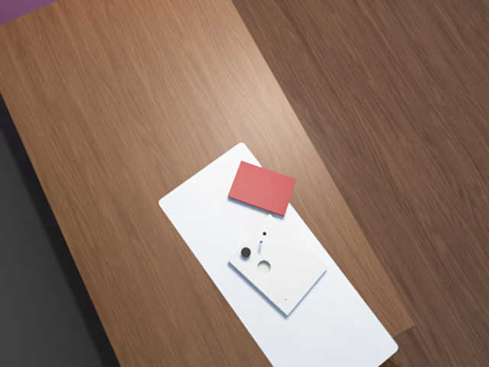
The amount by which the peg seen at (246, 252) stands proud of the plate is 1.4 centimetres.
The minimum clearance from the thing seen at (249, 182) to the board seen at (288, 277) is 0.7 centimetres.
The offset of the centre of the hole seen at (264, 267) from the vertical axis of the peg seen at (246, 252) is 5.3 centimetres.
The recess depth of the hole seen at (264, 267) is 1.6 centimetres.
